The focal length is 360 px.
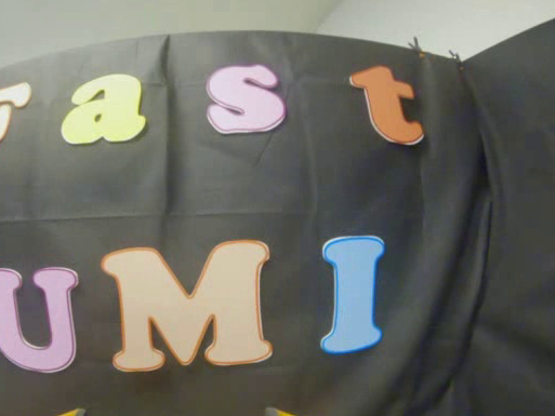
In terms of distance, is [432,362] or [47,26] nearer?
[432,362]

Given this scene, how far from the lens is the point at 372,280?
0.81m

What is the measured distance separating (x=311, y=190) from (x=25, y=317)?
0.78m

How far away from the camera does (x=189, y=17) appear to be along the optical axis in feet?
4.70

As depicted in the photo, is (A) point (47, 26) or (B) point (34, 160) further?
(A) point (47, 26)

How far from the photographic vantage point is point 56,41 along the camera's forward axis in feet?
4.05

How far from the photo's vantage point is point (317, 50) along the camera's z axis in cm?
95.3

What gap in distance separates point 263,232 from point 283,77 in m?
0.49

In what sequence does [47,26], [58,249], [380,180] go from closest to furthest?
[58,249] < [380,180] < [47,26]

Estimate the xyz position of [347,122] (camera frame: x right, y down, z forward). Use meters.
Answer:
(0.197, -0.261, 0.899)

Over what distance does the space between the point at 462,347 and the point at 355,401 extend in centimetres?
36.0

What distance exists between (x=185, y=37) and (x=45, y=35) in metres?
0.96

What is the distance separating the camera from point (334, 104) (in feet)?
2.98

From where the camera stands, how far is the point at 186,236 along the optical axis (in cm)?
75.3

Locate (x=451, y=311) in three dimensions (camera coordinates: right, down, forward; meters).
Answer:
(0.505, 0.286, 0.844)

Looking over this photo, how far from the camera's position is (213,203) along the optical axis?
78.3cm

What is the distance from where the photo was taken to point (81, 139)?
0.77 meters

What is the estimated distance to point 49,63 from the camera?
81.5cm

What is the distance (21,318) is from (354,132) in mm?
1009

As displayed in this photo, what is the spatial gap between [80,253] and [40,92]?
57.0cm

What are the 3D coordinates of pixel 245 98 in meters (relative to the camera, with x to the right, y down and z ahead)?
(-0.068, -0.325, 0.868)

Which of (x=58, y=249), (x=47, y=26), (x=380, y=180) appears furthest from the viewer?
(x=47, y=26)
